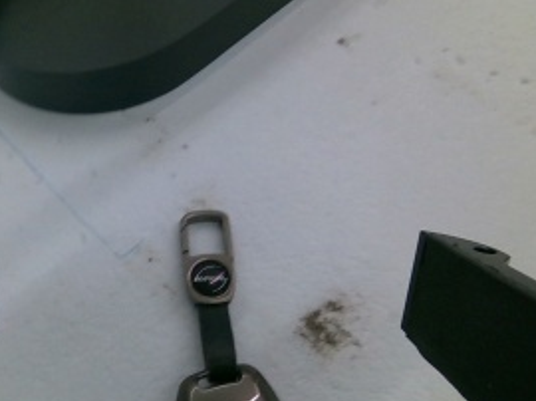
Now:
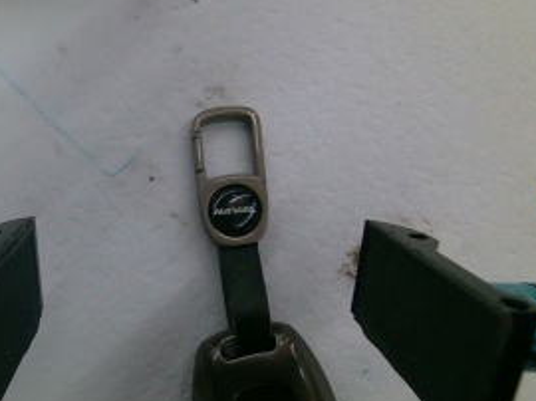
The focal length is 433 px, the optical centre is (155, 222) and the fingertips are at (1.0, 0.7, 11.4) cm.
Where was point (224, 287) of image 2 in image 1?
[202, 338]
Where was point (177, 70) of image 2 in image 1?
[172, 188]
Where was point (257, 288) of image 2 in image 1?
[228, 340]
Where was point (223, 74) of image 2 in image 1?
[204, 192]
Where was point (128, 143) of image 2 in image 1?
[134, 235]
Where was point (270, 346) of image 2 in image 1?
[237, 378]
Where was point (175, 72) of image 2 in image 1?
[171, 190]
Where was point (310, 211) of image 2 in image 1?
[269, 286]
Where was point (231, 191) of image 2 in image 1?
[208, 266]
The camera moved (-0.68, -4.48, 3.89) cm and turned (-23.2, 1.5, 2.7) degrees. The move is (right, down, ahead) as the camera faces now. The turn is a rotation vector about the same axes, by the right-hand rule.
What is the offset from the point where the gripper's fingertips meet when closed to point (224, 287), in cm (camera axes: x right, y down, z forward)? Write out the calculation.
Same point in image 1: (202, 338)
Lens distortion: small
With the camera's turn undone = (202, 338) rotated by (23.2, -1.5, -2.7) degrees = (191, 158)
Shift in y = 158 - 287 = -129 px
Pixels from centre = 158 - 222 = -64 px
Depth = (focal length * move down - pixels from centre * move ahead) / shift = (433 * (-4.48) - (-64) * 3.89) / (-129) = (-1939.84 - (-248.96)) / (-129) = -1690.88 / (-129) = 13.1 cm
Right of the camera = (x - centre x) * depth / focal length = (224 - 155) * 13.1 / 433 = 2.1 cm
Down from the camera = (y - centre y) * depth / focal length = (287 - 222) * 13.1 / 433 = 2.0 cm
Offset = (right, down, depth) - fingertips = (2.1, 2.0, 13.1) - (1.0, 0.7, 11.4) = (1.1, 1.3, 1.7) cm
If I closed now, would that point be between the fingertips? maybe
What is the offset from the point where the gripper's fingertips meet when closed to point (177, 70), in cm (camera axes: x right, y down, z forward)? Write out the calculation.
Same point in image 1: (172, 188)
Lens distortion: small
With the camera's turn undone = (172, 188) rotated by (23.2, -1.5, -2.7) degrees = (156, -6)
Shift in y = -6 - 70 = -76 px
Pixels from centre = -6 - 222 = -228 px
Depth = (focal length * move down - pixels from centre * move ahead) / shift = (433 * (-4.48) - (-228) * 3.89) / (-76) = (-1939.84 - (-886.92)) / (-76) = -1052.92 / (-76) = 13.9 cm
Right of the camera = (x - centre x) * depth / focal length = (177 - 155) * 13.9 / 433 = 0.7 cm
Down from the camera = (y - centre y) * depth / focal length = (70 - 222) * 13.9 / 433 = -4.9 cm
Offset = (right, down, depth) - fingertips = (0.7, -4.9, 13.9) - (1.0, 0.7, 11.4) = (-0.3, -5.6, 2.5) cm
If I closed now, would that point be between the fingertips? no
